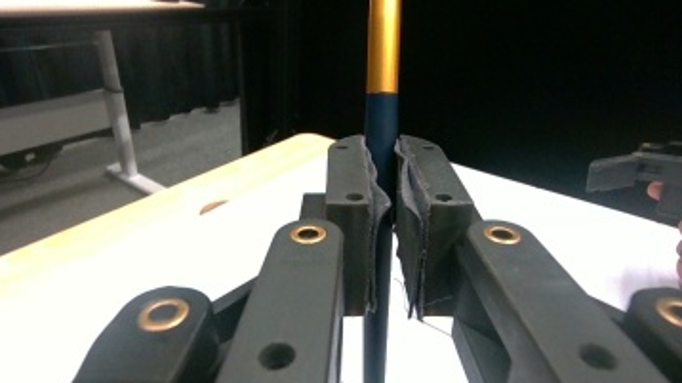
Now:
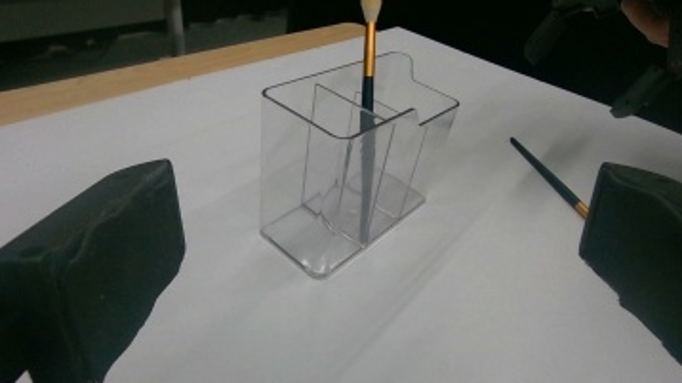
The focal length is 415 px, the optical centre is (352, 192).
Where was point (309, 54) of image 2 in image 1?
[256, 196]
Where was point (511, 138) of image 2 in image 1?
hidden
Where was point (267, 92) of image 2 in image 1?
out of view
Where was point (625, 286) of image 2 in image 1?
on the gripper
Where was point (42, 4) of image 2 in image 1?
out of view
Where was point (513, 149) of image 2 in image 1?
hidden
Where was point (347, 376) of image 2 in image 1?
out of view
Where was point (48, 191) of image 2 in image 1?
out of view
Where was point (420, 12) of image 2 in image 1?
hidden
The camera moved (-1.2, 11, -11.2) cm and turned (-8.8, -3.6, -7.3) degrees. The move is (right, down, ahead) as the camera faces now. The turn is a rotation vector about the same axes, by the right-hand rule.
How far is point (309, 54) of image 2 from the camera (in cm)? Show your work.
Match in image 1: (256, 196)
Lens distortion: small
Without the rotation = (256, 196) rotated by (8.8, 3.6, 7.3) degrees = (286, 122)
Parallax in y = 122 - 54 = 68 px
Pixels from centre = 122 - 192 = -70 px
Depth = (focal length · move down - pixels from centre · move ahead) / parallax = (415 · 11 - (-70) · (-11.2)) / 68 = (4565 - 784) / 68 = 3781 / 68 = 55.6 cm
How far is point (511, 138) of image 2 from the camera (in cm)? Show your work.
Match in image 1: hidden, so can't triangulate
Depth by eye ≈ 44.0 cm
